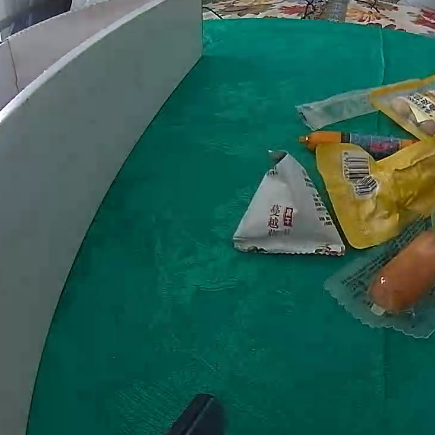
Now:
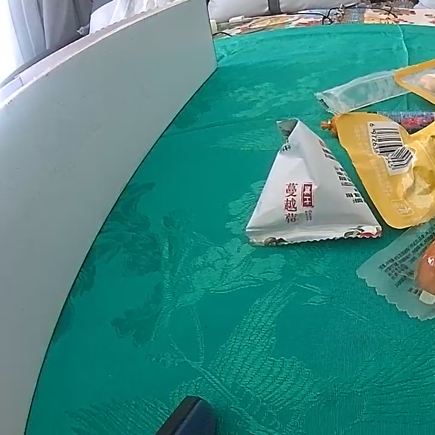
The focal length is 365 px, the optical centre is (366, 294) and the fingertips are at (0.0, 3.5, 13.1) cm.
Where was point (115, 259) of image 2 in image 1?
[110, 249]
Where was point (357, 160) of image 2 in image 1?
[330, 185]
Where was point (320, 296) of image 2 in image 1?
[293, 301]
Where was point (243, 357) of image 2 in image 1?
[229, 349]
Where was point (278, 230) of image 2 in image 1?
[260, 241]
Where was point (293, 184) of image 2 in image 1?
[277, 206]
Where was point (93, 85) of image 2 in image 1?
[96, 82]
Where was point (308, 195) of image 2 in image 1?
[289, 217]
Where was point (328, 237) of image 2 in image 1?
[301, 252]
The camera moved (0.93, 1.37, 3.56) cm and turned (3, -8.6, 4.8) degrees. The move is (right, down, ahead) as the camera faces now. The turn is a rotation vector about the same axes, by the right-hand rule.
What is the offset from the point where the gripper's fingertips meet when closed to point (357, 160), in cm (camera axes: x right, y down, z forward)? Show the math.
Same point in image 1: (330, 185)
Lens distortion: small
With the camera's turn undone = (330, 185) rotated by (-3, 8.6, -4.8) degrees = (377, 207)
Disparity in y = 207 - 160 = 47 px
Pixels from centre = 207 - 294 = -87 px
Depth = (focal length * move down - pixels from centre * move ahead) / disparity = (365 * 1.37 - (-87) * 3.56) / 47 = (500.05 - (-309.72)) / 47 = 809.77 / 47 = 17.2 cm
Right of the camera ~ -0.5 cm
Down from the camera ~ -6.6 cm
From the fingertips = (right, down, depth) - fingertips = (-0.5, -6.6, 17.2) - (0.0, 3.5, 13.1) = (-0.5, -10.1, 4.1) cm
Between the fingers? no
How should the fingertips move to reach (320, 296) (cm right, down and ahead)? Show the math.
Same point in image 1: (293, 301)
Lens distortion: small
With the camera's turn undone = (293, 301) rotated by (-3, 8.6, -4.8) degrees = (350, 324)
Disparity in x = 350 - 320 = 30 px
Pixels from centre = 350 - 366 = -16 px
Depth = (focal length * move right - pixels from centre * move ahead) / disparity = (365 * 0.93 - (-16) * 3.56) / 30 = (339.45 - (-56.96)) / 30 = 396.41 / 30 = 13.2 cm
Right of the camera = (x - centre x) * depth / focal length = (320 - 366) * 13.2 / 365 = -1.7 cm
Down from the camera = (y - centre y) * depth / focal length = (296 - 294) * 13.2 / 365 = 0.1 cm
From the fingertips = (right, down, depth) - fingertips = (-1.7, 0.1, 13.2) - (0.0, 3.5, 13.1) = (-1.7, -3.4, 0.1) cm
Between the fingers? no
